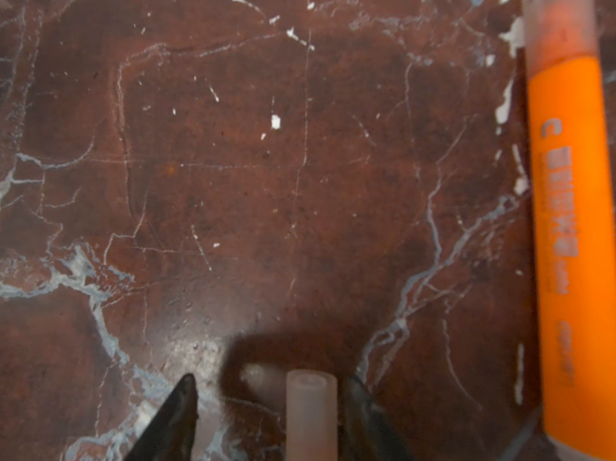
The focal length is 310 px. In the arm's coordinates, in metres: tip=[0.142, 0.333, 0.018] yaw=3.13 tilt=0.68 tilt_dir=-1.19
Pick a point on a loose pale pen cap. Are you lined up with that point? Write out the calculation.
Loose pale pen cap: pixel (311, 425)
Spot straight below the gripper: (269, 378)
Error right in the image ≈ 0.015 m
Error up in the image ≈ -0.009 m
Image right, in the arm's axes = (cos(yaw), sin(yaw)) = (cos(3.13), sin(3.13)) = (-1.000, 0.012)
Image up, in the arm's axes = (-sin(yaw), cos(yaw)) = (-0.012, -1.000)
Move = error right × image right + error up × image up = 0.015 × (-1.000, 0.012) + (-0.009) × (-0.012, -1.000) = (-0.015, 0.009) m
New position = tip + move = (0.142, 0.333) + (-0.015, 0.009) = (0.127, 0.342) m
Distance to move = √((-0.015)² + 0.009²) = 0.017 m
Lined up (within 0.02 m)? 0.017 < 0.02, so yes
